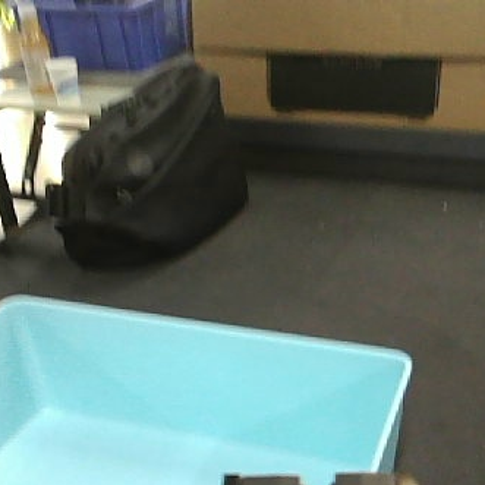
### Is the black bag small enough across to fit a 30 centimetres opening? Reply YES or NO.
YES

### Estimate depth: the black bag. Use a full sentence.
Along the camera's viewing axis, the black bag is 83.3 centimetres out.

### Depth estimate for the long cardboard box, please. Use a full sentence.
The distance from the camera to the long cardboard box is 107.7 centimetres.

